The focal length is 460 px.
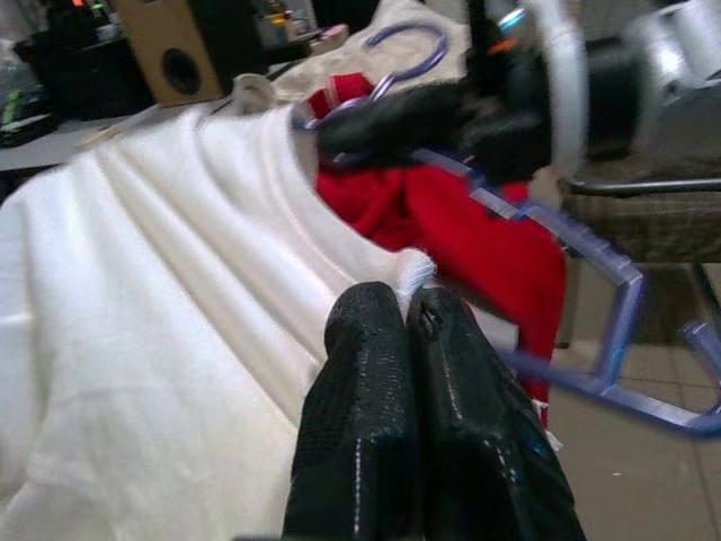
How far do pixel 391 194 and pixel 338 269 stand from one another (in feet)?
1.029

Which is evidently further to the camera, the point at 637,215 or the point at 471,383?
the point at 637,215

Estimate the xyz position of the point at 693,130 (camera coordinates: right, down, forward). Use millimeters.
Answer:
(134, -57, 183)

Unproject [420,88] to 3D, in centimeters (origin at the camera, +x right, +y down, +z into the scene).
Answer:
(2.7, -8.5, 21.2)

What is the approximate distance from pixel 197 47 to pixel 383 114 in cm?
102.1

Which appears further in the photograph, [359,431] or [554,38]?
[554,38]

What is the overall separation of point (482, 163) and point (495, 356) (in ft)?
0.475

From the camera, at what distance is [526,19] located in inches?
7.54

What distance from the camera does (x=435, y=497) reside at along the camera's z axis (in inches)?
2.38

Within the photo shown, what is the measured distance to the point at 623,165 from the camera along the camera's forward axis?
203 millimetres

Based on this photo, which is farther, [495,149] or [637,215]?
[637,215]

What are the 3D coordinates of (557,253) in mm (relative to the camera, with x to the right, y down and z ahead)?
(162, -15, 378)

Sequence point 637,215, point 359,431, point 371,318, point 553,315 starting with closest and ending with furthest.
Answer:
point 359,431 < point 371,318 < point 553,315 < point 637,215

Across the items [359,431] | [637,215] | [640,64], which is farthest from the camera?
[637,215]

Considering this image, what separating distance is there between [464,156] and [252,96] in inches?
25.88

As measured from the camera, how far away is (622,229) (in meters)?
0.983

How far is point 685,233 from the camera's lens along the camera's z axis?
3.098 ft

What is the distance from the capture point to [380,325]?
7.7 cm

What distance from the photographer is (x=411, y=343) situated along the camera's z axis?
78 mm

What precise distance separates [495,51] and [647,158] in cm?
8.1

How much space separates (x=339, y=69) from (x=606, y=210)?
65.8 cm

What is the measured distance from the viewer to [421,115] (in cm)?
21.0

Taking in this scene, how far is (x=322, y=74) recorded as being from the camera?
706 mm
